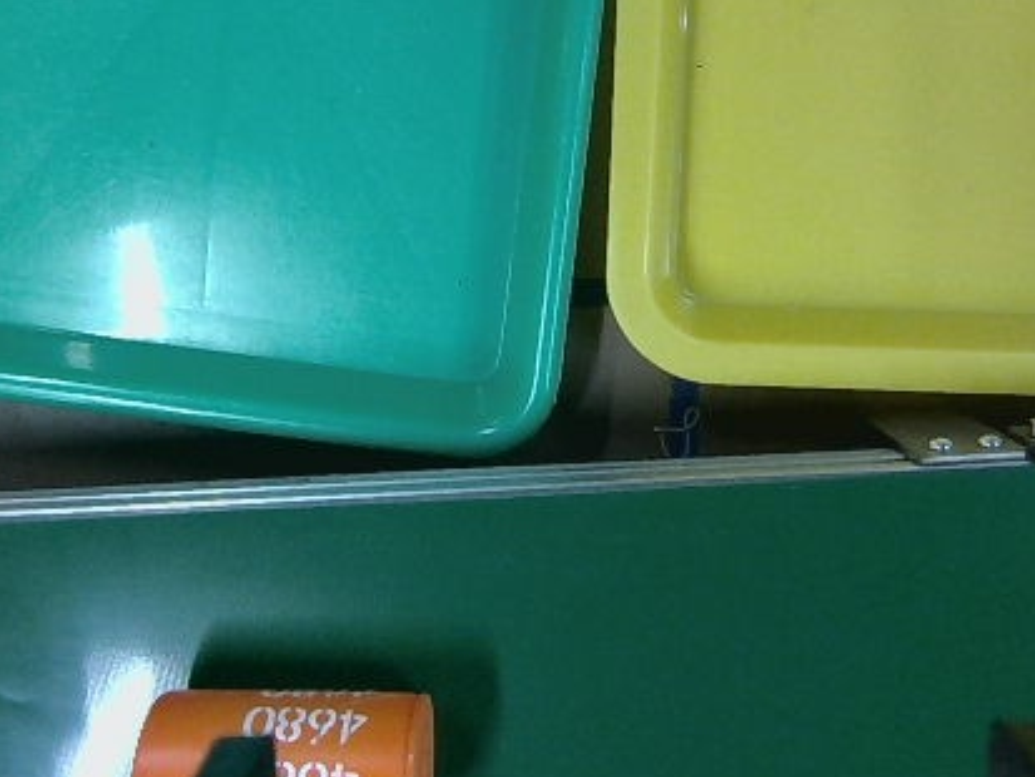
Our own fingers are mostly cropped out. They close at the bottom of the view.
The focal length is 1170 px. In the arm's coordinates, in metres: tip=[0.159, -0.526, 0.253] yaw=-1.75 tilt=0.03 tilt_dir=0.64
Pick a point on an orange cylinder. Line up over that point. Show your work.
Orange cylinder: at (352, 748)
Spot straight below the gripper: (596, 466)
Offset right in the image: about -0.070 m
Offset up in the image: about -0.070 m
Image right, in the arm's axes = (cos(yaw), sin(yaw)) = (cos(-1.75), sin(-1.75)) = (-0.178, -0.984)
Image up, in the arm's axes = (-sin(yaw), cos(yaw)) = (0.984, -0.178)
Move = offset right * image right + offset up * image up = -0.070 * (-0.178, -0.984) + (-0.070) * (0.984, -0.178) = (-0.056, 0.081) m
Goal = tip + move = (0.159, -0.526) + (-0.056, 0.081) = (0.103, -0.445) m
Length of the move = sqrt((-0.056)^2 + 0.081^2) = 0.098 m
Lined up before the move (within 0.02 m)? 0.098 >= 0.02, so no
